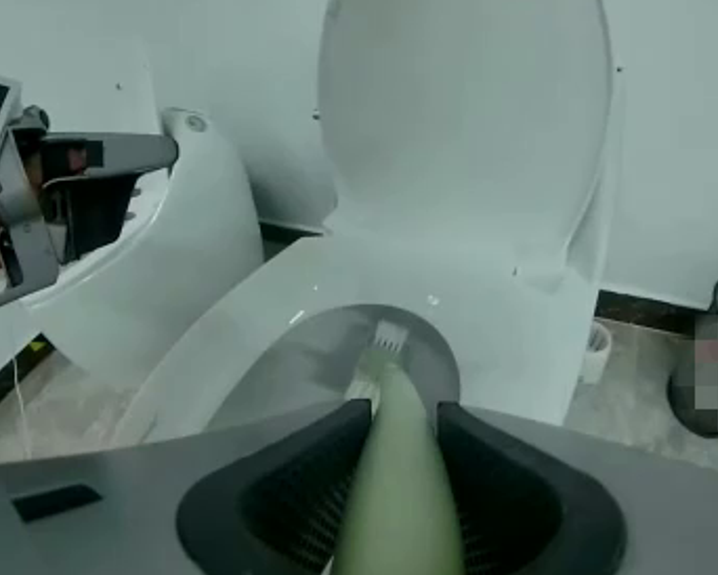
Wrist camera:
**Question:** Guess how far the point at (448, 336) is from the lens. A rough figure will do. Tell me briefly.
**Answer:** The point at (448, 336) is at a depth of 0.30 m.

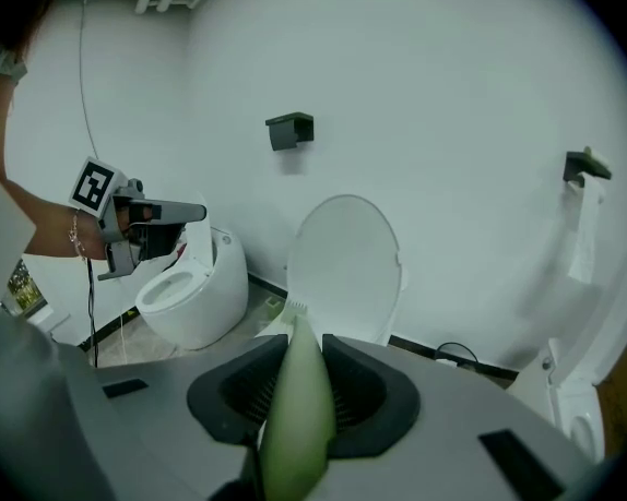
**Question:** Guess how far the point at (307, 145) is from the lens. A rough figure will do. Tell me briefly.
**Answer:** The point at (307, 145) is at a depth of 0.63 m.

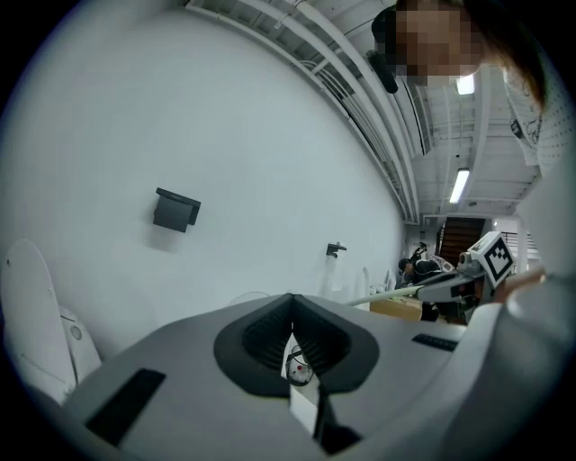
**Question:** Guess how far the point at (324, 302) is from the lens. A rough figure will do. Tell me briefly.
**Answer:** The point at (324, 302) is at a depth of 0.09 m.

